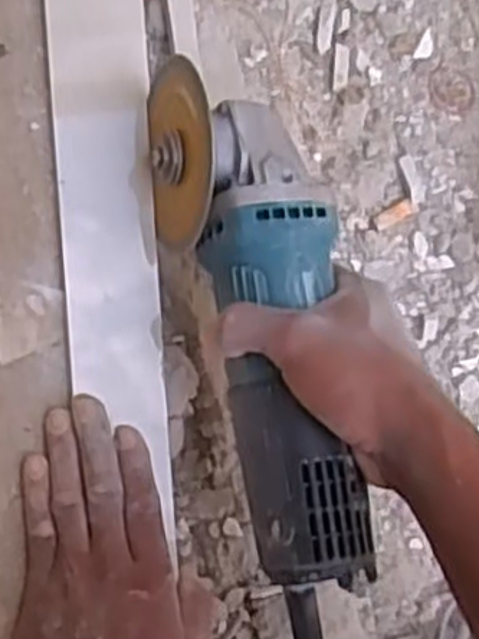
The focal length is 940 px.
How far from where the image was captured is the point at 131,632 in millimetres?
474

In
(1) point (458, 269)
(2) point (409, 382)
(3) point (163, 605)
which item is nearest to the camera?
(2) point (409, 382)

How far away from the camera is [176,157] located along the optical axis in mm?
480

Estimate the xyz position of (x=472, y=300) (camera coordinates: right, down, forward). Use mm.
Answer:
(150, -13, 639)

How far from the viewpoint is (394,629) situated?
1.996 feet

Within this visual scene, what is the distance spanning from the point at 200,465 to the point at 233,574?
0.067 m

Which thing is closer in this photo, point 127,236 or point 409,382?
point 409,382

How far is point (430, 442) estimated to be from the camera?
418 mm

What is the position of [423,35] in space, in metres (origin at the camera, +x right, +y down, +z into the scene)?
(0.118, -0.185, 0.635)

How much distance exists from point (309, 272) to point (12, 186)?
17.1cm

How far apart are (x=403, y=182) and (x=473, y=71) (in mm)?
91

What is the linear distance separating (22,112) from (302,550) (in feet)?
0.902

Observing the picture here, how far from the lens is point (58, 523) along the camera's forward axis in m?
0.493

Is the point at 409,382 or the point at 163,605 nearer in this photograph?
the point at 409,382

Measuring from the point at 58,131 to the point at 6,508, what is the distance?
0.209 meters

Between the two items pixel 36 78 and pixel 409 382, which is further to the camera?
pixel 36 78

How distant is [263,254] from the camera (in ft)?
1.534

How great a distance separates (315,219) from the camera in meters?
0.478

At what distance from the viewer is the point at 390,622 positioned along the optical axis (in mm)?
606

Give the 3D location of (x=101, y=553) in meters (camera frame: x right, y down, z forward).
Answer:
(-0.072, 0.122, 0.487)

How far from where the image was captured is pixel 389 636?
608mm

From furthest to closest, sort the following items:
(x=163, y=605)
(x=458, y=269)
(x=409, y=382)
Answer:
(x=458, y=269)
(x=163, y=605)
(x=409, y=382)

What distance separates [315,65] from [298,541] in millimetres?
310
